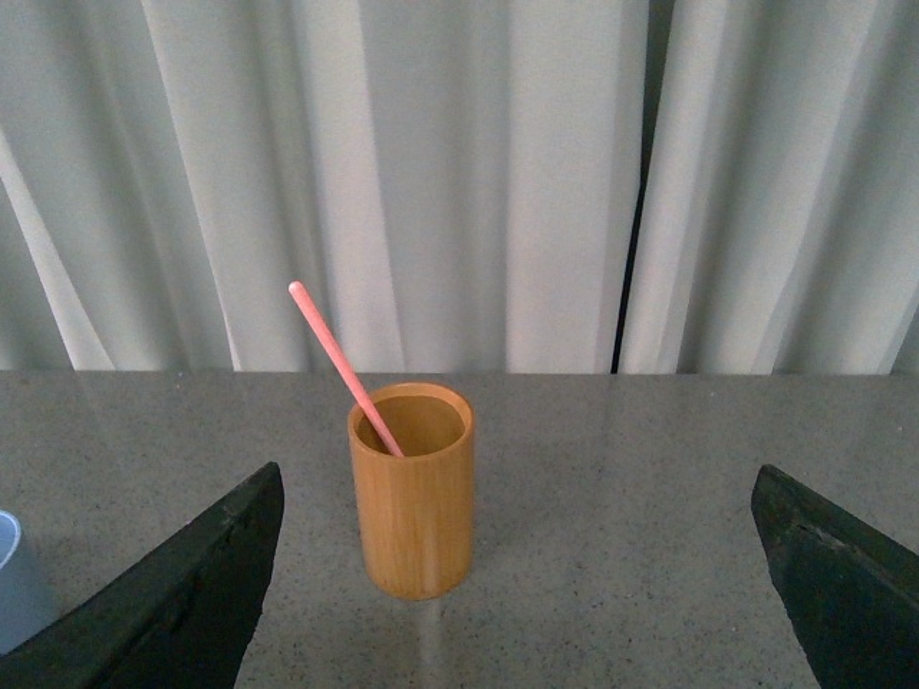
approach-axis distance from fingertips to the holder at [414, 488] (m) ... 0.17
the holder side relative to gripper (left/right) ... left
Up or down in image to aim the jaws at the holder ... down
